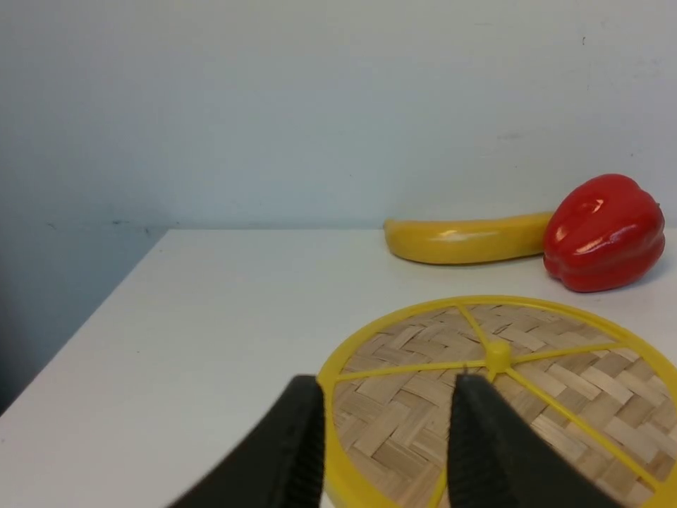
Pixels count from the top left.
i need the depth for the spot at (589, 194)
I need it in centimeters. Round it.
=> 46 cm or so.
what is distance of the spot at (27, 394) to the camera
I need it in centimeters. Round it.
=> Roughly 43 cm.
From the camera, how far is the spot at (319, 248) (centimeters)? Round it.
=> 57 cm from the camera.
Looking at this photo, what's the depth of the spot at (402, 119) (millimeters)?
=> Roughly 549 mm from the viewpoint.
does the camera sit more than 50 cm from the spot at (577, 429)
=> No
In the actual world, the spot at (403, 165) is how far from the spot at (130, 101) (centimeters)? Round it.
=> 25 cm or so.
